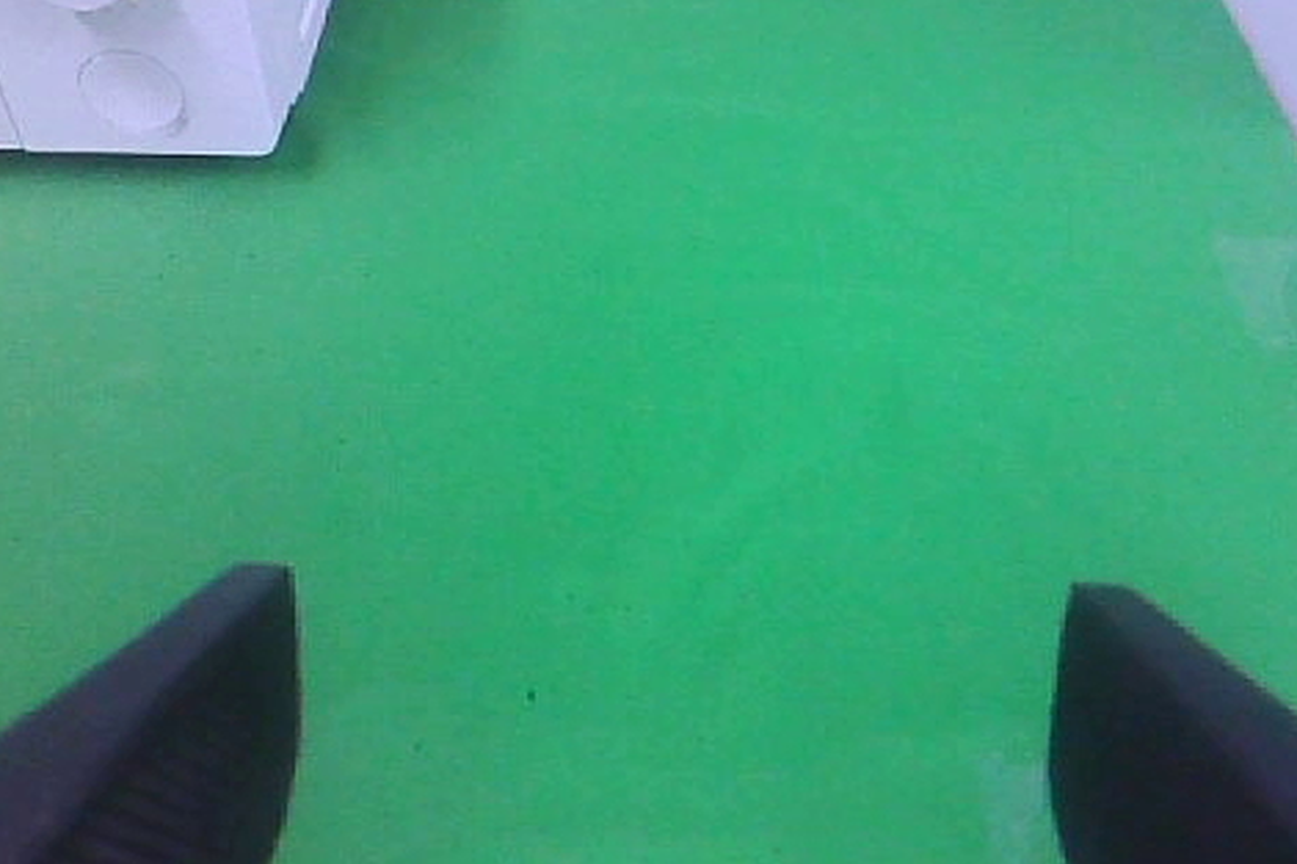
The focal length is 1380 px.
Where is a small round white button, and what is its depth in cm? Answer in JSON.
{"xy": [131, 86], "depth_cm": 48.9}
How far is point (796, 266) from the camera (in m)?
0.51
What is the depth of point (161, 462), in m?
0.44
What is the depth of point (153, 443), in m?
0.45
